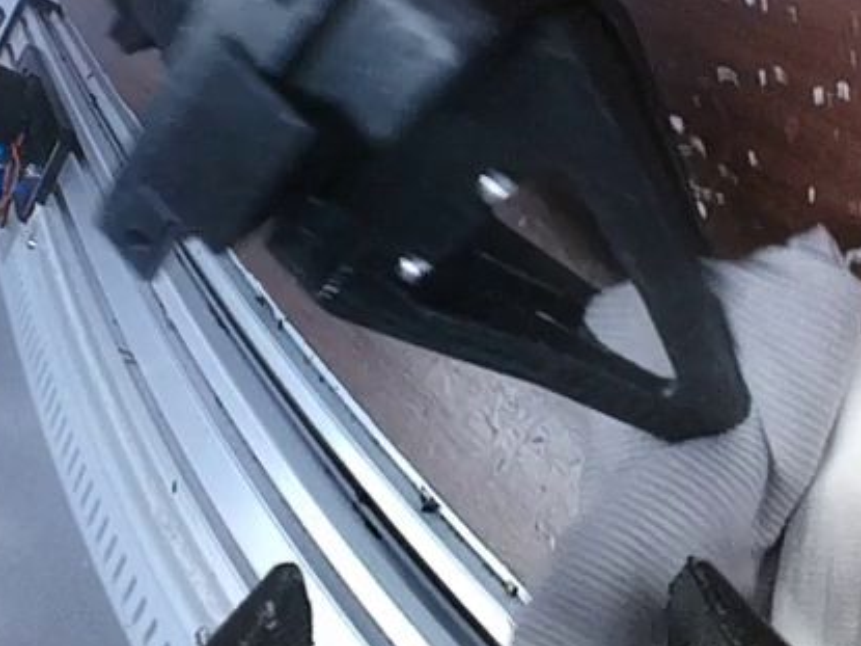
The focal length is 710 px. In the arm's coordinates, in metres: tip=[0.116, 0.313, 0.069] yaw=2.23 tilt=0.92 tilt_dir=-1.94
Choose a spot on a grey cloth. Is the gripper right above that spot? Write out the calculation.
Grey cloth: pixel (714, 501)
Going straight down, the gripper lands at: (541, 585)
Offset right in the picture ≈ 0.026 m
Offset up in the picture ≈ 0.012 m
Picture right, in the arm's axes = (cos(yaw), sin(yaw)) = (cos(2.23), sin(2.23)) = (-0.612, 0.790)
Picture up, in the arm's axes = (-sin(yaw), cos(yaw)) = (-0.790, -0.612)
Move = offset right · picture right + offset up · picture up = 0.026 · (-0.612, 0.790) + 0.012 · (-0.790, -0.612) = (-0.025, 0.013) m
Goal = tip + move = (0.116, 0.313) + (-0.025, 0.013) = (0.091, 0.326) m
Length of the move = √((-0.025)² + 0.013²) = 0.028 m
Lined up (within 0.02 m)? 0.028 ≥ 0.02, so no
